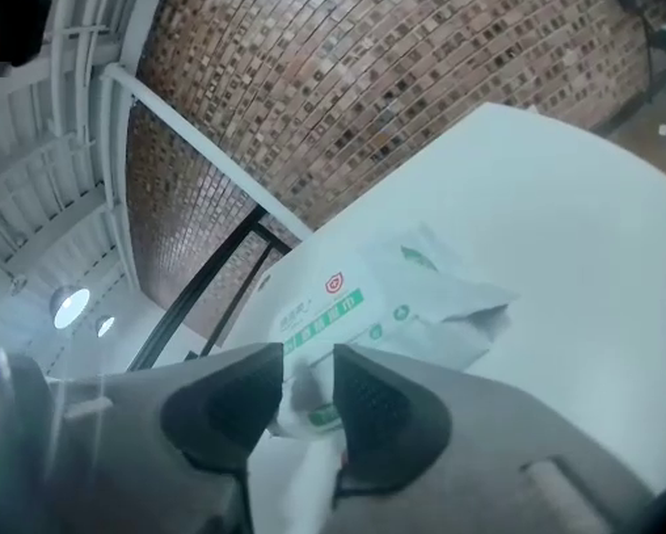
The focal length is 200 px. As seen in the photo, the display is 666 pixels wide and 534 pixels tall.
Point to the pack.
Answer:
(372, 297)

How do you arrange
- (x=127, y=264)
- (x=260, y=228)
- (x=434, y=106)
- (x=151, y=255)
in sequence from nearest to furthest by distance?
(x=434, y=106) → (x=260, y=228) → (x=151, y=255) → (x=127, y=264)

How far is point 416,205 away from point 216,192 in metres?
1.503

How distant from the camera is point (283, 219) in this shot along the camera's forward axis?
1.160 meters

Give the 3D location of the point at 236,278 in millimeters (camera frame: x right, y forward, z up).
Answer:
(-1081, 2091, -150)

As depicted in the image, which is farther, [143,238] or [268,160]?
[143,238]

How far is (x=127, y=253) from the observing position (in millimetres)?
2475

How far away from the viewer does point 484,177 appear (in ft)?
0.636

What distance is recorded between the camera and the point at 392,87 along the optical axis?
0.688m

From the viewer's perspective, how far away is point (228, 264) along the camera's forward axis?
1922mm

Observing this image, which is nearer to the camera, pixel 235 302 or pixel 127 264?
pixel 235 302

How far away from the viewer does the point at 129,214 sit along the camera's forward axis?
5.696ft

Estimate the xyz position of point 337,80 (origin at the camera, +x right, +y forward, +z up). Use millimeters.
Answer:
(47, 701, 857)

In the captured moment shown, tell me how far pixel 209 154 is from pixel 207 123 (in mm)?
260

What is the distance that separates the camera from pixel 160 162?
1.138m

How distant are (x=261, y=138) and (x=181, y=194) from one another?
100.5 cm

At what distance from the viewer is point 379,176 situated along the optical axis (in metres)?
1.021

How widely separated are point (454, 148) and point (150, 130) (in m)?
1.927
